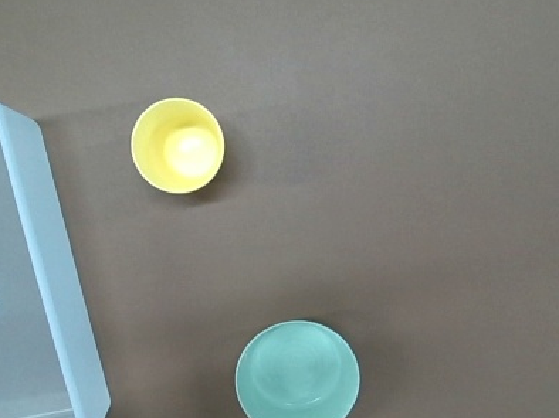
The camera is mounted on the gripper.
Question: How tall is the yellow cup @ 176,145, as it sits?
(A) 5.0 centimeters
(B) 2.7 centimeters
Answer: A

